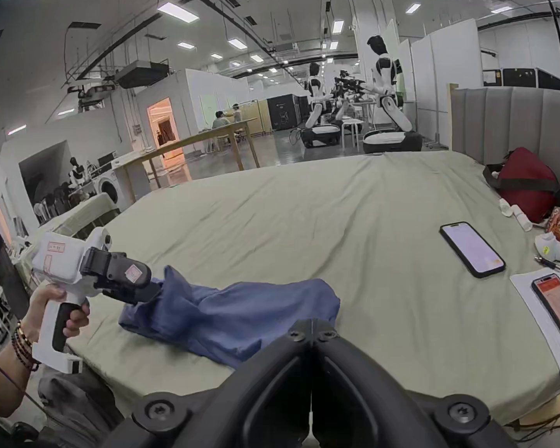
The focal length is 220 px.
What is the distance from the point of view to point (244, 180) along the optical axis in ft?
3.49

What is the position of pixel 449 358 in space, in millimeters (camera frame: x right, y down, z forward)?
(200, 167, 179)

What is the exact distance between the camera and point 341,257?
403 millimetres

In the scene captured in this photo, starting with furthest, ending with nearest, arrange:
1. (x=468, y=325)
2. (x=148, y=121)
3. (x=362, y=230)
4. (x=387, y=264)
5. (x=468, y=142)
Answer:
(x=148, y=121), (x=468, y=142), (x=362, y=230), (x=387, y=264), (x=468, y=325)

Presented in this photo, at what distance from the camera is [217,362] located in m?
0.26

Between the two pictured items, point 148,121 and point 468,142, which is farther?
point 148,121

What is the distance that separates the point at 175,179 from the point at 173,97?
3.80 metres

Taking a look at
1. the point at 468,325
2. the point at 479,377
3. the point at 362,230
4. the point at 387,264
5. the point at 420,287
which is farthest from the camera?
the point at 362,230

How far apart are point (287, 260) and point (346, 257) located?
11.7 cm

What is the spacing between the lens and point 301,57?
7.00 m

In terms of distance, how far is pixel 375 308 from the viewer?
0.934ft

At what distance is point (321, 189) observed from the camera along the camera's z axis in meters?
0.73

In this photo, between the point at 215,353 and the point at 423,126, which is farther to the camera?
the point at 423,126

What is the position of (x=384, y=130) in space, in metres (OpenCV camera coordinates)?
(1.239, -1.154, 2.319)

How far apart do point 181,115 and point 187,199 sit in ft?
23.01

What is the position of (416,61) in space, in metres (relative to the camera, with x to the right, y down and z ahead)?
(2.137, -2.763, 2.506)

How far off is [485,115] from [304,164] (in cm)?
89.2

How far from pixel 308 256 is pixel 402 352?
254 millimetres

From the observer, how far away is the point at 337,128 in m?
3.55

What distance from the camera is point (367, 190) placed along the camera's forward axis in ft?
2.10

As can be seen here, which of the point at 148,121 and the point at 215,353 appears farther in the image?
the point at 148,121

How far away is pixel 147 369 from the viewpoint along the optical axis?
0.26 m

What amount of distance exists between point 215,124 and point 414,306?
694.0 cm
